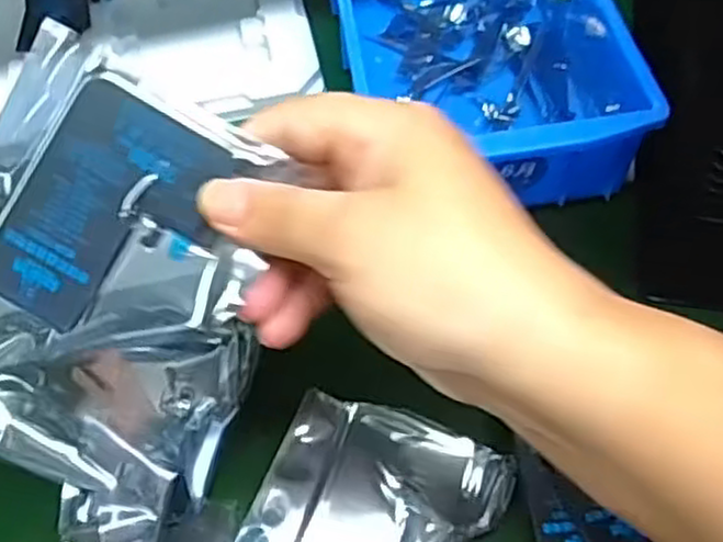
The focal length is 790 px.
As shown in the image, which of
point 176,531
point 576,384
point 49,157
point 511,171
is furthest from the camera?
point 511,171

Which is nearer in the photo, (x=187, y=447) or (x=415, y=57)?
(x=187, y=447)

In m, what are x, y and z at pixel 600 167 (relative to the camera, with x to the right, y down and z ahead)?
(0.111, -0.049, 0.376)

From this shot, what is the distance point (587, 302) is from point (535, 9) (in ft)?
1.041

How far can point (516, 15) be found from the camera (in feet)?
1.528

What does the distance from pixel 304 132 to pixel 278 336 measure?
0.063m

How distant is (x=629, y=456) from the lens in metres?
0.209

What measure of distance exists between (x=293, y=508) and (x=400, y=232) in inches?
6.22

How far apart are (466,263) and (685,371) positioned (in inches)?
2.39

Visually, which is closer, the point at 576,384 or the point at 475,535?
the point at 576,384

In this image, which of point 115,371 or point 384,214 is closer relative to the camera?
point 384,214

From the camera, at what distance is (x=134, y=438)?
327 mm

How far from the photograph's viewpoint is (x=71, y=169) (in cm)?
23.8

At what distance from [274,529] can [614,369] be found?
165 millimetres

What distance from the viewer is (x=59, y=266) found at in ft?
0.784

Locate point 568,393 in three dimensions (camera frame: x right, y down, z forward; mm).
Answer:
(52, 31, 204)

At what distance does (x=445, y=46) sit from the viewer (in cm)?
45.6

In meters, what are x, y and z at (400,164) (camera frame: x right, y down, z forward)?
(0.010, -0.029, 0.212)

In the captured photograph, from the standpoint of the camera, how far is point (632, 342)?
0.202 m

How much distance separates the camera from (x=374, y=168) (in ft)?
0.715

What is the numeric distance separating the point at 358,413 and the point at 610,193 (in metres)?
0.168

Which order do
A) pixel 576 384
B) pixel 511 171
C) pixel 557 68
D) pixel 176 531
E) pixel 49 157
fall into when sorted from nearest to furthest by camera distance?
pixel 576 384
pixel 49 157
pixel 176 531
pixel 511 171
pixel 557 68

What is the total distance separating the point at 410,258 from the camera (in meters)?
0.202
